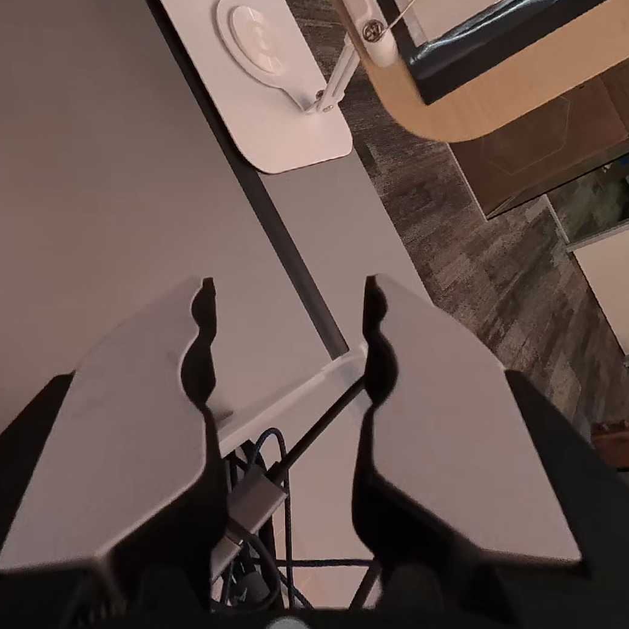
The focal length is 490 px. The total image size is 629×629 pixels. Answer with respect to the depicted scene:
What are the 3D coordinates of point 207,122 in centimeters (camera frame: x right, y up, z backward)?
(-8.0, 14.2, -35.6)

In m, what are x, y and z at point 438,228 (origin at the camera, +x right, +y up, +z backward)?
(0.556, 0.391, -2.245)

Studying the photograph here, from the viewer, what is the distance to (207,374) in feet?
0.345

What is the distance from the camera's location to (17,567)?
2.38 inches

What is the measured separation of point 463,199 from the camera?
2.560m

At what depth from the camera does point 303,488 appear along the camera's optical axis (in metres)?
0.318

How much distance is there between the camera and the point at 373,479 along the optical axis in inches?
2.87

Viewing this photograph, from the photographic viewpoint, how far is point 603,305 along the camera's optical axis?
12.254 feet

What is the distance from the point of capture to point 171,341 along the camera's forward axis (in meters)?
0.101

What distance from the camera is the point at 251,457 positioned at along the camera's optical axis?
0.207 meters

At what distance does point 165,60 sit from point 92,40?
0.054 m

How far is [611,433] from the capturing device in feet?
8.710

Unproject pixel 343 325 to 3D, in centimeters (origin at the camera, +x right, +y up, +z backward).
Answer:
(2.2, -0.9, -39.8)

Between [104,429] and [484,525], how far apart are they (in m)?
0.060
